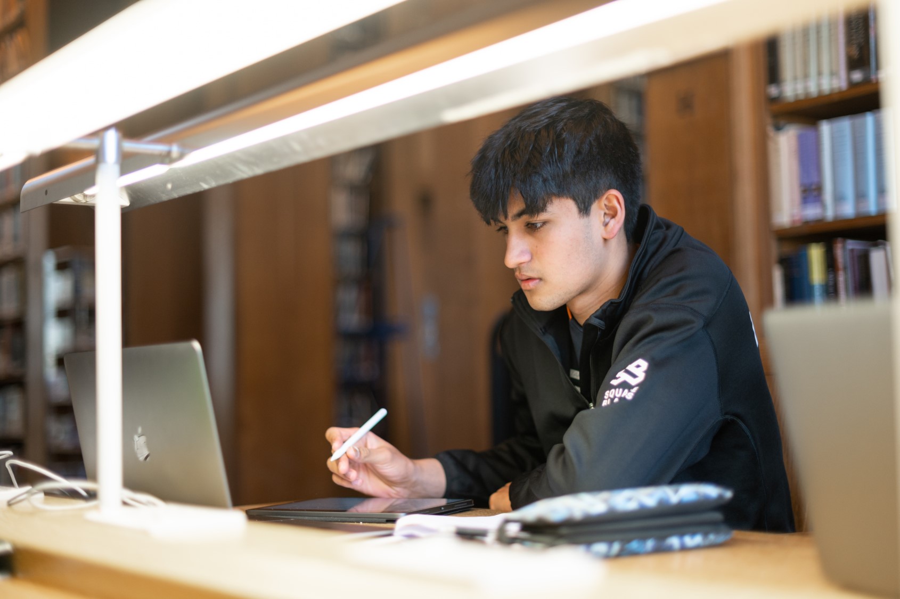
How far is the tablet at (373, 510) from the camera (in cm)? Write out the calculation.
Endpoints: (246, 510), (470, 509)
Real span ≈ 35.2 cm
Span in pixels = √((470 − 246)² + (510 − 509)²) = 224 px
Focal length ≈ 840 px
Distance from the camera = focal length × real span ÷ span in pixels = 840 × 35.2 ÷ 224 = 132.0 cm
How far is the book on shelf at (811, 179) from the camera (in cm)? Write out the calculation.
Endpoints: (806, 126), (812, 220)
Real span ≈ 28.2 cm
Span in pixels = √((812 − 806)² + (220 − 126)²) = 94 px
Distance from the camera = focal length × real span ÷ span in pixels = 840 × 28.2 ÷ 94 = 252.0 cm
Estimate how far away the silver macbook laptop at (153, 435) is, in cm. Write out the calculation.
Endpoints: (133, 346), (163, 500)
Real span ≈ 22.0 cm
Span in pixels = √((163 − 133)² + (500 − 346)²) = 157 px
Distance from the camera = focal length × real span ÷ span in pixels = 840 × 22.0 ÷ 157 = 117.7 cm
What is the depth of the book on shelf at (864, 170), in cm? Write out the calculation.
Endpoints: (863, 113), (867, 214)
Real span ≈ 28.8 cm
Span in pixels = √((867 − 863)² + (214 − 113)²) = 101 px
Distance from the camera = focal length × real span ÷ span in pixels = 840 × 28.8 ÷ 101 = 239.5 cm
